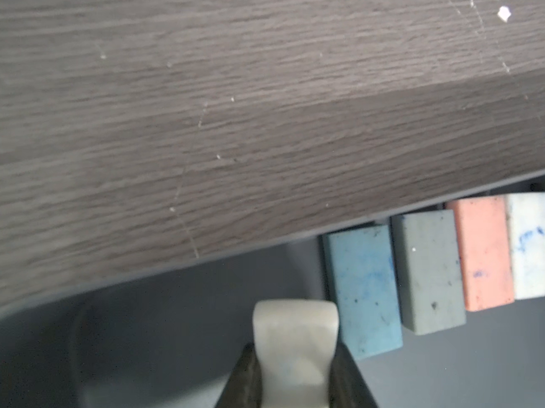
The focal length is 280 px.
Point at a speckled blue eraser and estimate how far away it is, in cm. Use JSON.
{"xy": [362, 284], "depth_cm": 10.4}
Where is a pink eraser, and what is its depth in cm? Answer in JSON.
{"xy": [482, 234], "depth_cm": 11.8}
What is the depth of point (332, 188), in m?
0.113
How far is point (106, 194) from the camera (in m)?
0.092
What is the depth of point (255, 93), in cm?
10.5
